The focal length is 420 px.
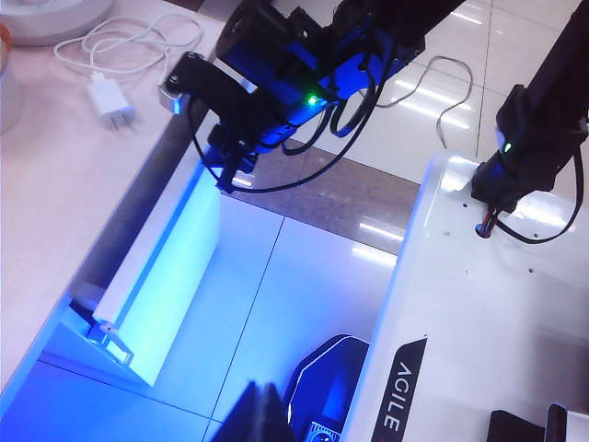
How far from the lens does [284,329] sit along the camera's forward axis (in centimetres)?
117.5

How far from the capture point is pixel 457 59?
6.174ft

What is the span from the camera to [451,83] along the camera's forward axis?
5.911 feet

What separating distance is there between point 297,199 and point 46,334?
41.01 inches

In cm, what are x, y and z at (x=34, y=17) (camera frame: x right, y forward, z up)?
(-30.5, 47.4, 23.3)

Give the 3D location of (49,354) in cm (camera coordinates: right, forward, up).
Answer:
(-62.9, 104.3, -32.8)

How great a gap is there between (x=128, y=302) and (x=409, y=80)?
1.612 m

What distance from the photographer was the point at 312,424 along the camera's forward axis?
958 millimetres

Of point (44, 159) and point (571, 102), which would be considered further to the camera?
point (44, 159)

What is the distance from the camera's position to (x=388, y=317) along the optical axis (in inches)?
17.39

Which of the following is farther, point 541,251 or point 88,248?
point 541,251

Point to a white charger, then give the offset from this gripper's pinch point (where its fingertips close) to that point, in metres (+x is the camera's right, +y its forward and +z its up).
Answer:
[110, 99], offset (-0.204, 0.373, 0.174)

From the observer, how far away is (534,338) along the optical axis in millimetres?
458

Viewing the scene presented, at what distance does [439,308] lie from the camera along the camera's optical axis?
1.481 ft

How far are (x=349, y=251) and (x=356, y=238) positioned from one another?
2.21 inches

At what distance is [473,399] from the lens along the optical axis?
0.414 metres

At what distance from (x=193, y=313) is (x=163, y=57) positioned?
0.779 m

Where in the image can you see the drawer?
[175,276]
